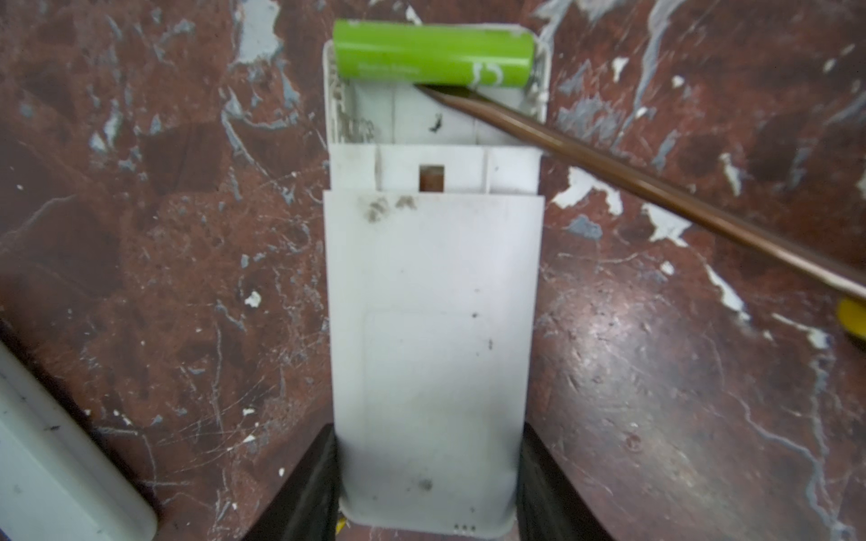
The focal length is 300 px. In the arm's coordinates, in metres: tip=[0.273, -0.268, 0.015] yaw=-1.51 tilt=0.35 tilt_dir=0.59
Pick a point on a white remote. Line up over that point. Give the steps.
White remote: at (431, 328)
Spot straight below the gripper: (428, 445)
Error right in the image: about 0.003 m
Error up in the image: about 0.040 m
Image right, in the arm's axes = (cos(yaw), sin(yaw)) = (cos(-1.51), sin(-1.51)) = (0.061, -0.998)
Image up, in the arm's axes = (-sin(yaw), cos(yaw)) = (0.998, 0.061)
Move = error right * image right + error up * image up = 0.003 * (0.061, -0.998) + 0.040 * (0.998, 0.061) = (0.040, -0.001) m
New position = tip + move = (0.273, -0.268) + (0.040, -0.001) = (0.313, -0.269) m
Distance to move = sqrt(0.040^2 + (-0.001)^2) = 0.040 m
Lined up to begin with (within 0.02 m)? 0.040 >= 0.02, so no
